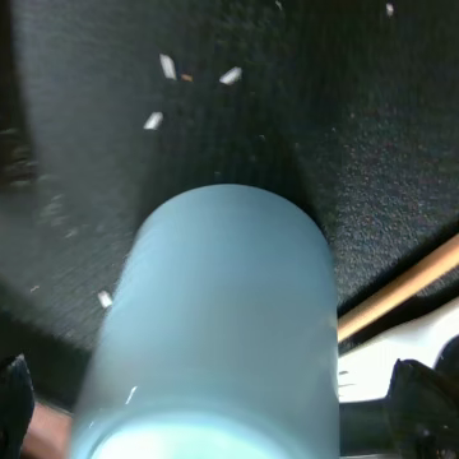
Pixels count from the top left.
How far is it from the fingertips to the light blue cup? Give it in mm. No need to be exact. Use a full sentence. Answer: The gap between the jaw tips and the light blue cup is about 1 mm.
